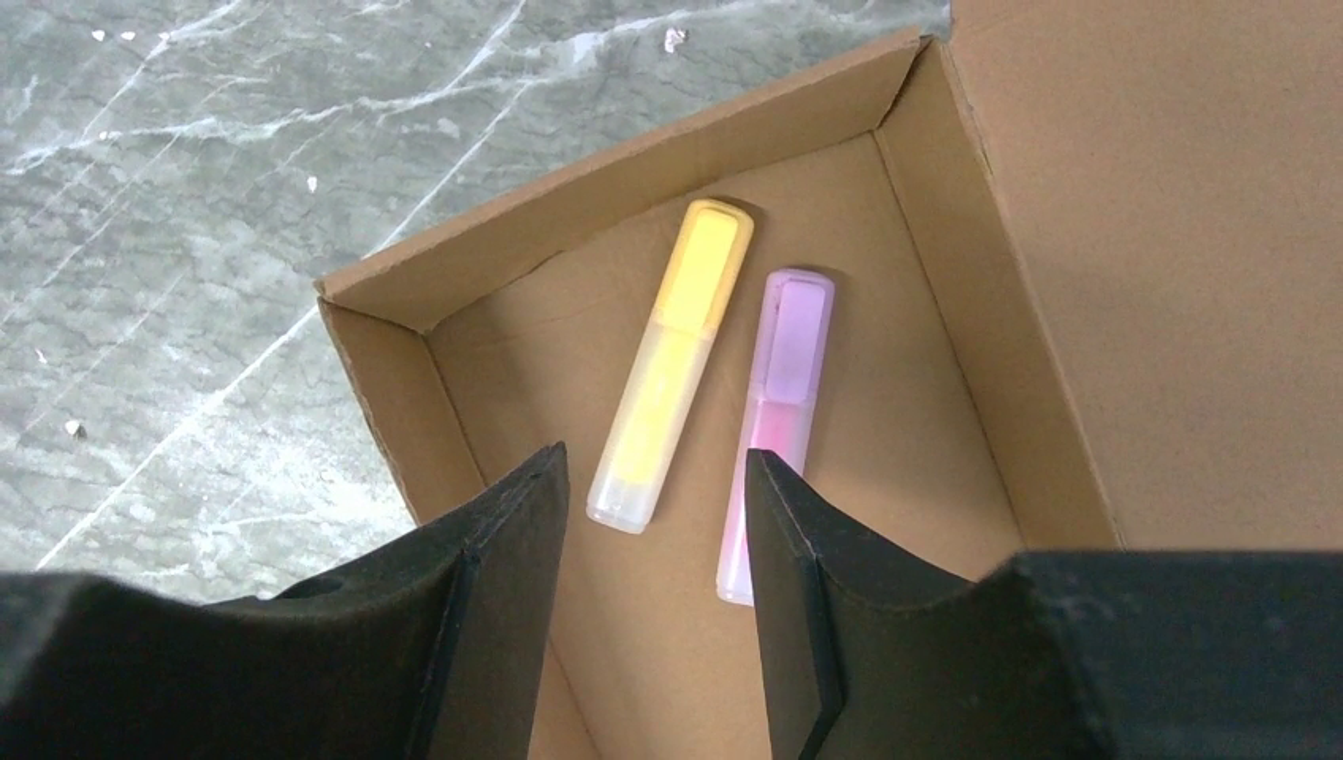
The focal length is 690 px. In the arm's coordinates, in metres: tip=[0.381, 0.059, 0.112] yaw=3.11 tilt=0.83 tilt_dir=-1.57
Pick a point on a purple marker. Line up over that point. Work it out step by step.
Purple marker: pixel (798, 292)
Where the gripper would land: (677, 419)
Error right in the image: about 0.042 m
Error up in the image: about 0.043 m
Image right, in the arm's axes = (cos(yaw), sin(yaw)) = (cos(3.11), sin(3.11)) = (-1.000, 0.032)
Image up, in the arm's axes = (-sin(yaw), cos(yaw)) = (-0.032, -1.000)
Move = error right * image right + error up * image up = 0.042 * (-1.000, 0.032) + 0.043 * (-0.032, -1.000) = (-0.043, -0.042) m
Target = tip + move = (0.381, 0.059) + (-0.043, -0.042) = (0.338, 0.017) m
Length of the move = sqrt((-0.043)^2 + (-0.042)^2) = 0.060 m
Lined up already (within 0.02 m)? 0.060 >= 0.02, so no
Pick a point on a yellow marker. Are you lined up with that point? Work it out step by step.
Yellow marker: pixel (715, 228)
Where the gripper would land: (677, 419)
Error right in the image: about 0.013 m
Error up in the image: about 0.064 m
Image right, in the arm's axes = (cos(yaw), sin(yaw)) = (cos(3.11), sin(3.11)) = (-1.000, 0.032)
Image up, in the arm's axes = (-sin(yaw), cos(yaw)) = (-0.032, -1.000)
Move = error right * image right + error up * image up = 0.013 * (-1.000, 0.032) + 0.064 * (-0.032, -1.000) = (-0.015, -0.064) m
Target = tip + move = (0.381, 0.059) + (-0.015, -0.064) = (0.366, -0.005) m
Length of the move = sqrt((-0.015)^2 + (-0.064)^2) = 0.066 m
Lined up (within 0.02 m)? 0.066 >= 0.02, so no
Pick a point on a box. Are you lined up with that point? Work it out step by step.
Box: pixel (1050, 182)
Where the gripper would land: (677, 419)
Error right in the image: about 0.104 m
Error up in the image: about 0.070 m
Image right, in the arm's axes = (cos(yaw), sin(yaw)) = (cos(3.11), sin(3.11)) = (-1.000, 0.032)
Image up, in the arm's axes = (-sin(yaw), cos(yaw)) = (-0.032, -1.000)
Move = error right * image right + error up * image up = 0.104 * (-1.000, 0.032) + 0.070 * (-0.032, -1.000) = (-0.106, -0.067) m
Target = tip + move = (0.381, 0.059) + (-0.106, -0.067) = (0.275, -0.008) m
Length of the move = sqrt((-0.106)^2 + (-0.067)^2) = 0.125 m
Lined up (within 0.02 m)? 0.125 >= 0.02, so no
